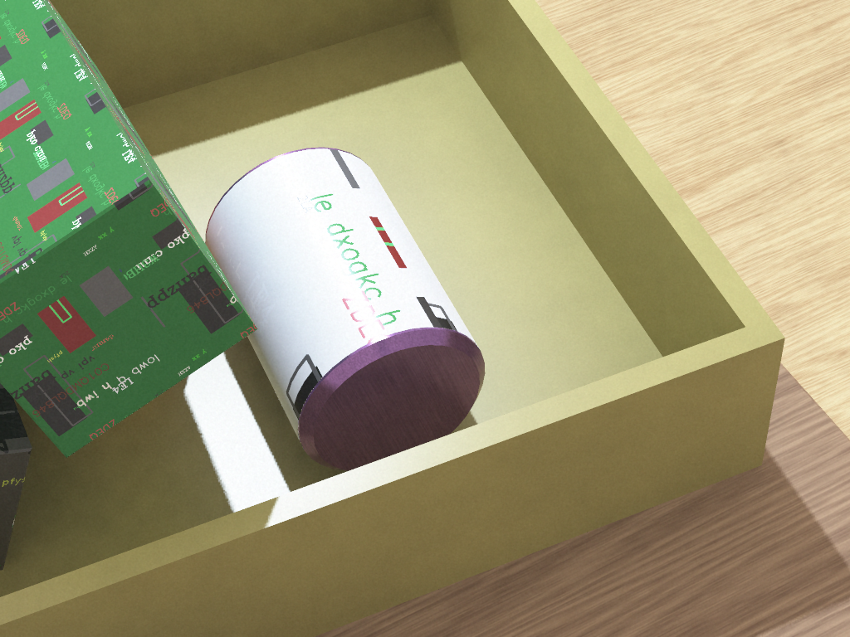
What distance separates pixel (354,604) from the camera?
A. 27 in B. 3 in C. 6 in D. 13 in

A. 27 in

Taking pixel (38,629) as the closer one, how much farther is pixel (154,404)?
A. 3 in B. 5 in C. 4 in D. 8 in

B. 5 in

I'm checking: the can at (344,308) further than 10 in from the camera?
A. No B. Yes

B. Yes

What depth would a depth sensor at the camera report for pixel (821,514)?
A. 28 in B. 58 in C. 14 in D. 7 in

A. 28 in

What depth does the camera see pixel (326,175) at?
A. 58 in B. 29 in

B. 29 in

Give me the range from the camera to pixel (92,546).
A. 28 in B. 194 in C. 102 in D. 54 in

A. 28 in

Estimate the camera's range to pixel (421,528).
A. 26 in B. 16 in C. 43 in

A. 26 in

